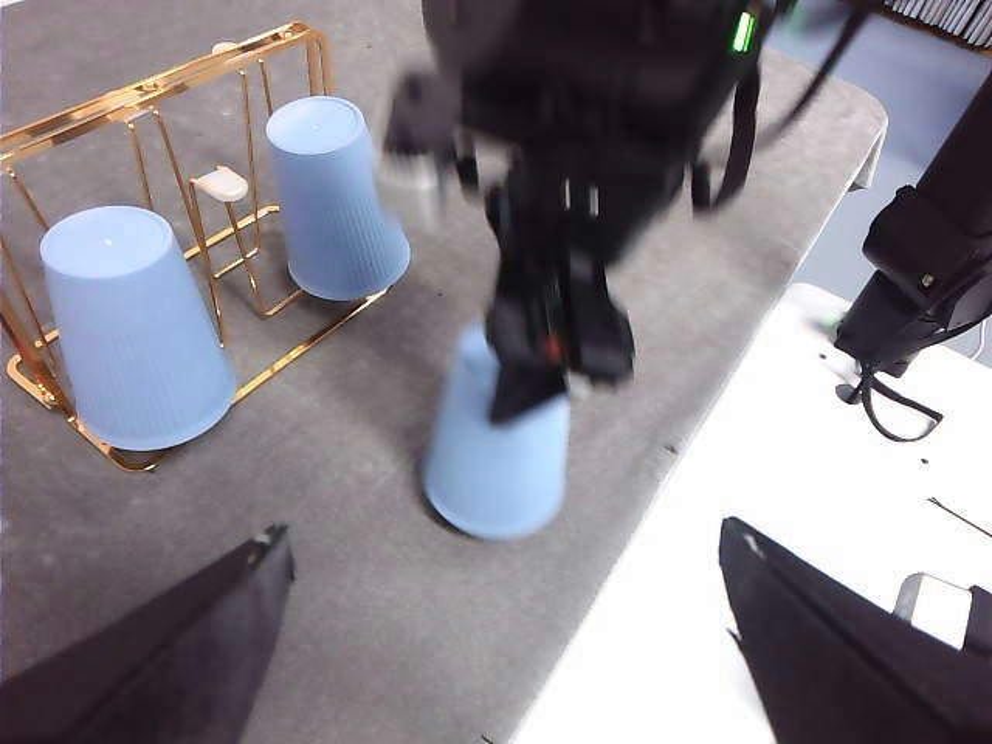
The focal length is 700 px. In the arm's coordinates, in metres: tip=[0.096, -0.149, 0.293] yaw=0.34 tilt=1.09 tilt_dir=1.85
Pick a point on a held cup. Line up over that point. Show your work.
Held cup: pixel (493, 450)
Spot straight below the gripper: below the image
Error right in the image ~ 0.009 m
Error up in the image ~ 0.145 m
Image right, in the arm's axes = (cos(yaw), sin(yaw)) = (cos(0.34), sin(0.34)) = (0.943, 0.333)
Image up, in the arm's axes = (-sin(yaw), cos(yaw)) = (-0.333, 0.943)
Move = error right * image right + error up * image up = 0.009 * (0.943, 0.333) + 0.145 * (-0.333, 0.943) = (-0.040, 0.140) m
New position = tip + move = (0.096, -0.149) + (-0.040, 0.140) = (0.056, -0.009) m
Length of the move = sqrt((-0.040)**2 + 0.140**2) = 0.146 m
Already lined up (within 0.02 m)? 0.146 >= 0.02, so no
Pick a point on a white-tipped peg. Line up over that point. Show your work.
White-tipped peg: pixel (223, 182)
Spot straight below the gripper: below the image
Error right in the image ~ -0.139 m
Error up in the image ~ 0.264 m
Image right, in the arm's axes = (cos(yaw), sin(yaw)) = (cos(0.34), sin(0.34)) = (0.943, 0.333)
Image up, in the arm's axes = (-sin(yaw), cos(yaw)) = (-0.333, 0.943)
Move = error right * image right + error up * image up = -0.139 * (0.943, 0.333) + 0.264 * (-0.333, 0.943) = (-0.219, 0.203) m
New position = tip + move = (0.096, -0.149) + (-0.219, 0.203) = (-0.123, 0.054) m
Length of the move = sqrt((-0.219)**2 + 0.203**2) = 0.299 m
Already lined up (within 0.02 m)? 0.299 >= 0.02, so no
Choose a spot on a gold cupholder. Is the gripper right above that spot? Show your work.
Gold cupholder: pixel (155, 93)
Spot straight below the gripper: below the image
Error right in the image ~ -0.173 m
Error up in the image ~ 0.290 m
Image right, in the arm's axes = (cos(yaw), sin(yaw)) = (cos(0.34), sin(0.34)) = (0.943, 0.333)
Image up, in the arm's axes = (-sin(yaw), cos(yaw)) = (-0.333, 0.943)
Move = error right * image right + error up * image up = -0.173 * (0.943, 0.333) + 0.290 * (-0.333, 0.943) = (-0.260, 0.216) m
New position = tip + move = (0.096, -0.149) + (-0.260, 0.216) = (-0.164, 0.067) m
Length of the move = sqrt((-0.260)**2 + 0.216**2) = 0.338 m
Lined up (within 0.02 m)? 0.338 >= 0.02, so no
